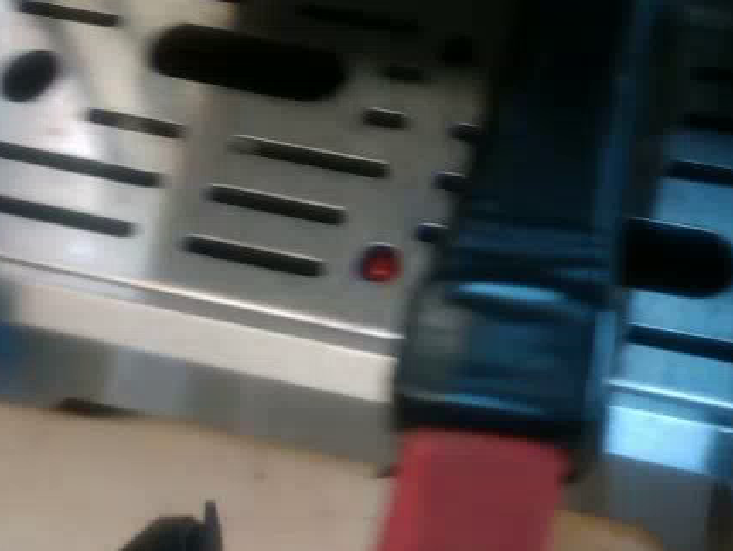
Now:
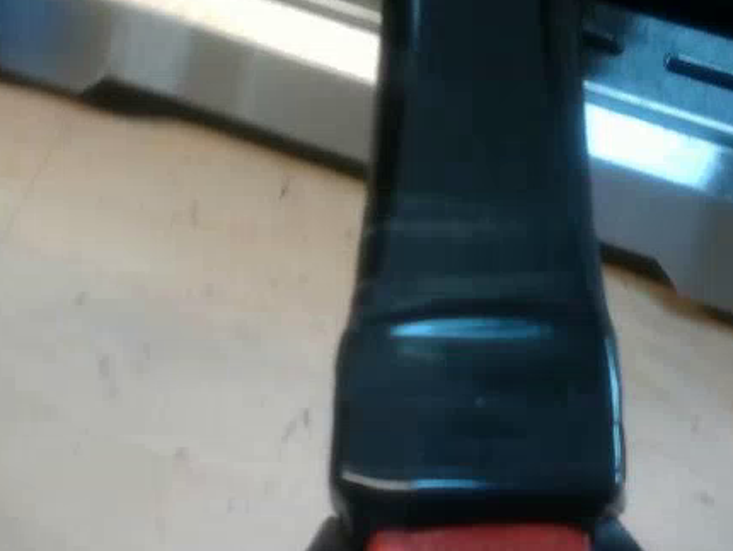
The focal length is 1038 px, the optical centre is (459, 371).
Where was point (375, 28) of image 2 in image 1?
[325, 331]
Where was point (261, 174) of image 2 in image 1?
[240, 456]
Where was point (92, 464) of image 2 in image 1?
out of view
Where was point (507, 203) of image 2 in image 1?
moved
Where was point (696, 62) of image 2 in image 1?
[663, 329]
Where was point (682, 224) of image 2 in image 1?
[666, 492]
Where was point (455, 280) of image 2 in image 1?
moved
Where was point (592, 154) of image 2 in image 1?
hidden
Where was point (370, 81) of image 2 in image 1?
[326, 384]
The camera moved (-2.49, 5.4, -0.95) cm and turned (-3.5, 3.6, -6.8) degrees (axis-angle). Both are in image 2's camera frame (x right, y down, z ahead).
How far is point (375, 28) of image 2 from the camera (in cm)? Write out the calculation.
Same point in image 1: (325, 331)
Lens distortion: small
With the camera's turn undone = (325, 331) rotated by (3.5, -3.6, 6.8) degrees = (267, 247)
Parallax in y = 247 - 28 = 219 px
Pixels from centre = 247 - 371 = -124 px
Depth = (focal length * move down - pixels from centre * move ahead) / parallax = (1038 * 5.4 - (-124) * (-0.95)) / 219 = (5605.2 - 117.8) / 219 = 5487.4 / 219 = 25.1 cm
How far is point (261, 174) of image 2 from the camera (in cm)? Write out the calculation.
Same point in image 1: (240, 456)
Lens distortion: small
With the camera's turn undone = (240, 456) rotated by (3.5, -3.6, 6.8) degrees = (167, 363)
Parallax in y = 363 - 174 = 189 px
Pixels from centre = 363 - 371 = -8 px
Depth = (focal length * move down - pixels from centre * move ahead) / parallax = (1038 * 5.4 - (-8) * (-0.95)) / 189 = (5605.2 - 7.6) / 189 = 5597.6 / 189 = 29.6 cm
